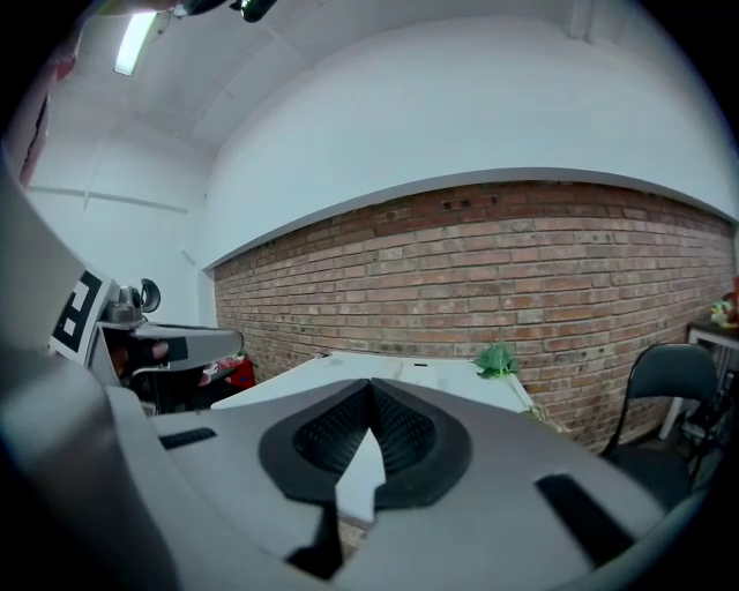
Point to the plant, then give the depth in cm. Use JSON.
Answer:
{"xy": [497, 360], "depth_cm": 42.0}

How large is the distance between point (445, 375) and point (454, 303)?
0.878 feet

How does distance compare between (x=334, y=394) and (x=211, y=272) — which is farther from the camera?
(x=211, y=272)

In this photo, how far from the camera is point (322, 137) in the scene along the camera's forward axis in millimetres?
702

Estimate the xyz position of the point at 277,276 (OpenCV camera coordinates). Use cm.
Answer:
(-58.6, -11.7, 103.6)

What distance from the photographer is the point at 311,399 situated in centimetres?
7.9

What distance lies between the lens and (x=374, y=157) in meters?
0.592

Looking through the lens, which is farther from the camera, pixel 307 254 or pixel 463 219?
pixel 307 254

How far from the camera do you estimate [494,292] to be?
0.560 m

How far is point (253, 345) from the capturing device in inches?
47.19

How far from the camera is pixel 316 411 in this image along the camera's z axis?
0.068m

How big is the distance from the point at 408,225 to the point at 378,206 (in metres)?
0.175

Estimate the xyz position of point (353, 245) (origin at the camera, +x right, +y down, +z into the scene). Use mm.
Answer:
(-73, -232, 799)

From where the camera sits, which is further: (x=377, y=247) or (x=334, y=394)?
(x=377, y=247)

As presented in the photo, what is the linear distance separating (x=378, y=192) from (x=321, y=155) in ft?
1.343

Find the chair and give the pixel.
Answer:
(670,386)

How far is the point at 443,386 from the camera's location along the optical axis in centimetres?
46.2

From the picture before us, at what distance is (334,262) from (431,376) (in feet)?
2.169

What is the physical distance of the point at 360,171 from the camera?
24.38 inches
